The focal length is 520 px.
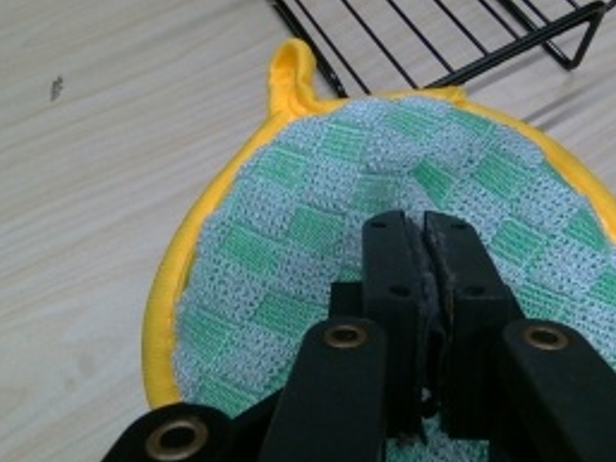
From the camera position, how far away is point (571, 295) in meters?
0.107

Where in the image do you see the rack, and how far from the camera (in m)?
[461, 3], 0.273 m

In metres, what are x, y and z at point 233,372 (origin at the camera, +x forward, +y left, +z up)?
(0.116, 0.016, -0.031)

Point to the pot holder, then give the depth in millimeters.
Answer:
(317, 231), 131 millimeters

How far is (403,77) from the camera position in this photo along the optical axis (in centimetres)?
25.8

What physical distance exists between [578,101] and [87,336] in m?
0.246

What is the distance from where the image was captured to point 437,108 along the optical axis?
14.5cm

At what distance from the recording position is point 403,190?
5.24 inches

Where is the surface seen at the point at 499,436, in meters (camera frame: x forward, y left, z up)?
(0.075, -0.029, -0.031)

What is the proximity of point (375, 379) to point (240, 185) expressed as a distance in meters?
0.089

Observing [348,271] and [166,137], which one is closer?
[348,271]

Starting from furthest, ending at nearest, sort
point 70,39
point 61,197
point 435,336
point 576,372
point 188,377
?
1. point 70,39
2. point 61,197
3. point 188,377
4. point 435,336
5. point 576,372

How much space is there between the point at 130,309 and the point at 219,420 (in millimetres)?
177

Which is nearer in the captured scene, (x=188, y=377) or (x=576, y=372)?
(x=576, y=372)

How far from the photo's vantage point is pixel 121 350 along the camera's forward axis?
8.72 inches

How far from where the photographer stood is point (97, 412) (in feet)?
0.698

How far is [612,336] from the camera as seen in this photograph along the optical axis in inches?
3.93

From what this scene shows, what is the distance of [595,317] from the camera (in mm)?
103

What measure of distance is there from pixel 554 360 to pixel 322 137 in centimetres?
9.5
